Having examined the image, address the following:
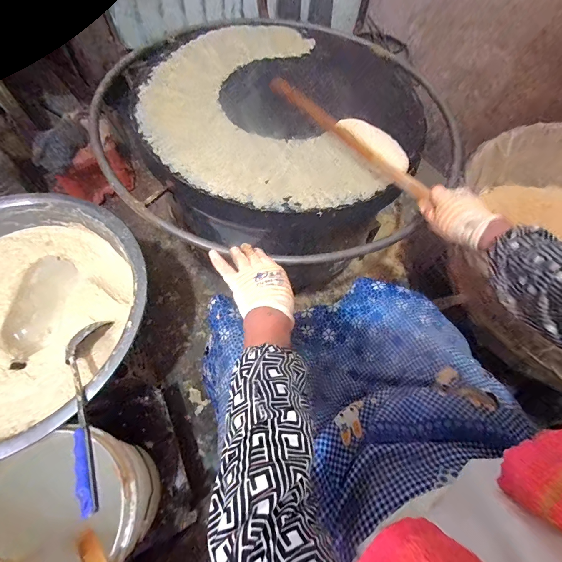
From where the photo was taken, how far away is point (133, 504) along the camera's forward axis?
1.577ft

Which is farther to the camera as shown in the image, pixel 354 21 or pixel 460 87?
pixel 354 21

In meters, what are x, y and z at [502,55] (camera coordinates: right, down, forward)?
(0.728, -0.740, 1.013)

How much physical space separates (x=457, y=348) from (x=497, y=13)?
3.814 ft

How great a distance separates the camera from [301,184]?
57.1cm

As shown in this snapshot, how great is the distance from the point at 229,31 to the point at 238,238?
0.57 meters

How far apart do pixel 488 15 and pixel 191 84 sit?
103.7 centimetres

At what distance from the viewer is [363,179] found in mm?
591

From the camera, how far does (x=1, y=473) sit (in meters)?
0.52

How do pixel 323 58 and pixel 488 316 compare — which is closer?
pixel 488 316

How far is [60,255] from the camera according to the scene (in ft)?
2.34

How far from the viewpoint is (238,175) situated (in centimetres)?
56.8

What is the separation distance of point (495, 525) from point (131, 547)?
0.55m

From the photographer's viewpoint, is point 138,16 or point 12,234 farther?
point 138,16

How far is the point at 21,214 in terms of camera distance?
711mm

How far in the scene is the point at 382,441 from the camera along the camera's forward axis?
364mm

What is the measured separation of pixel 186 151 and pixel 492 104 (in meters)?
1.11

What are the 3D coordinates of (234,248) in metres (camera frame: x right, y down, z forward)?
(-0.075, -0.053, 0.503)

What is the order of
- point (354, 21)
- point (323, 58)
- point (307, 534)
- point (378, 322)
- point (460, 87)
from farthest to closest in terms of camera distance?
point (354, 21), point (460, 87), point (323, 58), point (378, 322), point (307, 534)

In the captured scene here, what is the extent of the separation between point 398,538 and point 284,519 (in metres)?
0.08

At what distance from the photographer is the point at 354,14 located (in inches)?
50.41

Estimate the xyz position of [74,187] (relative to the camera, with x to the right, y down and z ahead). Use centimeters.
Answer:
(-71.9, -32.5, 107.6)

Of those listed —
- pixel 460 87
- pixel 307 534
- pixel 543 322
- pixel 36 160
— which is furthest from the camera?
pixel 460 87
